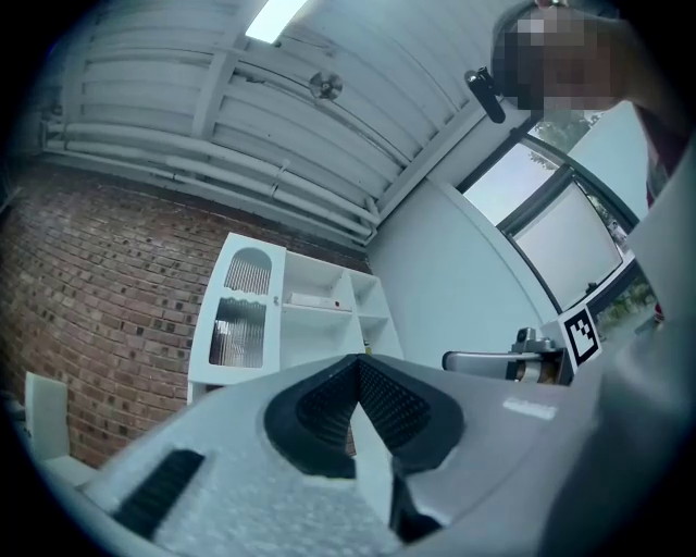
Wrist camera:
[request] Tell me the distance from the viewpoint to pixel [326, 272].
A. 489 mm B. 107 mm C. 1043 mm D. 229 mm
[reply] C
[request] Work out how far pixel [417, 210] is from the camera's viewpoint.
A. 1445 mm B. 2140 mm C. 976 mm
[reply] A
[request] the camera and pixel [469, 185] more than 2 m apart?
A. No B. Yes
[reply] A
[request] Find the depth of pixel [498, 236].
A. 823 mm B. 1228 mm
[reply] A
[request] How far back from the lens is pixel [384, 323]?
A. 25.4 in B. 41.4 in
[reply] B
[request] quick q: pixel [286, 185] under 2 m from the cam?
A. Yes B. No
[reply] A
